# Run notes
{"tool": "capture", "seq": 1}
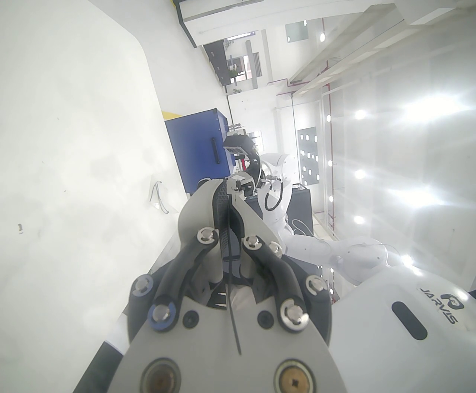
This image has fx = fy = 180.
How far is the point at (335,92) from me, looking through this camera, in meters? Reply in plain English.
Looks like 5.18 m.

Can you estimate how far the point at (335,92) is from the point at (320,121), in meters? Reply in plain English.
About 1.12 m.

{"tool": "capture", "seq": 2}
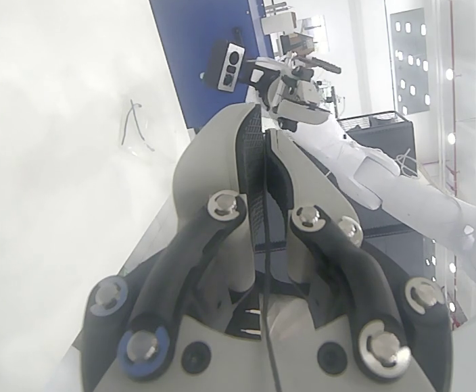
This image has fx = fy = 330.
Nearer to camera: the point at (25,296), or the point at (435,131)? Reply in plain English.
Should be the point at (25,296).

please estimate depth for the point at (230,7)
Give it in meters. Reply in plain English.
Estimated at 0.83 m.

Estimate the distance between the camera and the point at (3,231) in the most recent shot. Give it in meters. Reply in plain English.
The camera is 0.30 m from the point at (3,231) in the most recent shot.

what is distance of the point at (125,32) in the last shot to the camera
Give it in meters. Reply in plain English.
That's 0.50 m.

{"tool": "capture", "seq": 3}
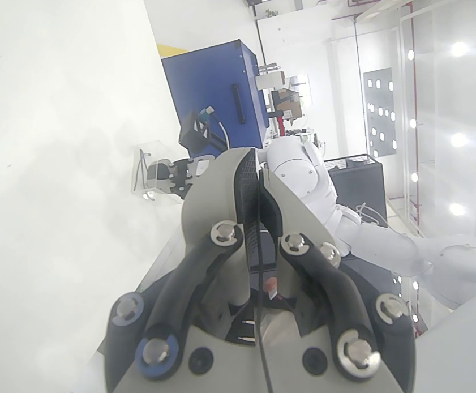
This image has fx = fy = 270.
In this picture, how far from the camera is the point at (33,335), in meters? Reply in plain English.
Somewhere near 0.27 m.

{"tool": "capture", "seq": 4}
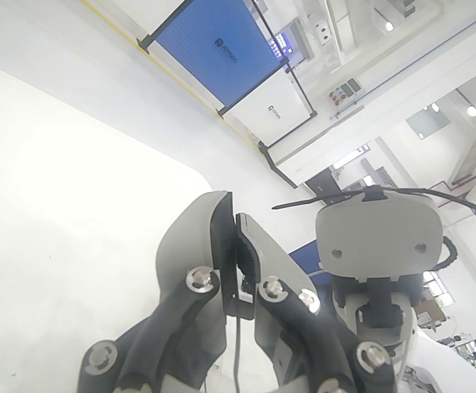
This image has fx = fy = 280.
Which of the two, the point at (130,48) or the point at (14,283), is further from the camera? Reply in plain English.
I think the point at (130,48).

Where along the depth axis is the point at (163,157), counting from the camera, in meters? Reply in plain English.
0.59 m from the camera.

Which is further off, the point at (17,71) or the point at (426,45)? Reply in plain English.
The point at (426,45), I'd say.

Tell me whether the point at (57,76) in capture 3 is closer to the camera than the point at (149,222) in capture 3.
yes

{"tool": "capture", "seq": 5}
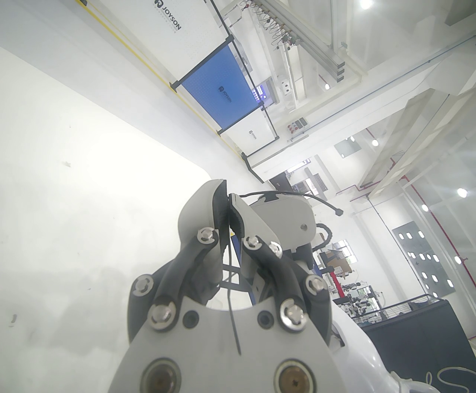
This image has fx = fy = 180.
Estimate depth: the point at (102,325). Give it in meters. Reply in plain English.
The camera is 0.21 m from the point at (102,325).

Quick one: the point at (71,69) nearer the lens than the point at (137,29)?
yes

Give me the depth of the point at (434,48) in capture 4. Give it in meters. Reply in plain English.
I'd estimate 3.68 m.

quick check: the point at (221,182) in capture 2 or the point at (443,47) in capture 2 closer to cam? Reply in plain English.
The nearer one is the point at (221,182) in capture 2.

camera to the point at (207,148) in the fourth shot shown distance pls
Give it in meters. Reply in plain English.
Maybe 3.01 m.

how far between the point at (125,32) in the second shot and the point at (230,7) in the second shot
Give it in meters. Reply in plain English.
I'd say 0.45 m.

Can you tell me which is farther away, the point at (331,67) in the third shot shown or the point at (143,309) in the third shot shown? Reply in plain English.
The more distant is the point at (331,67) in the third shot shown.

